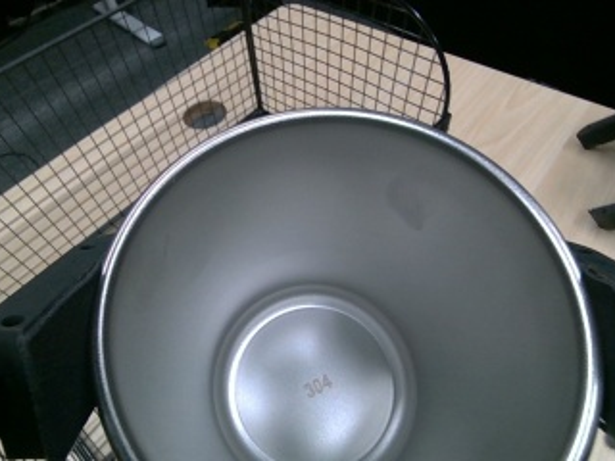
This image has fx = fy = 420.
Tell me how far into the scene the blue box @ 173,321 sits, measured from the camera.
No blue box in this image
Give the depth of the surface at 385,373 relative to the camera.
Approximately 10.8 centimeters
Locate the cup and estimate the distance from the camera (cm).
337,317, 11.5 centimeters
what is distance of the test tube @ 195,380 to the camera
No test tube in this image
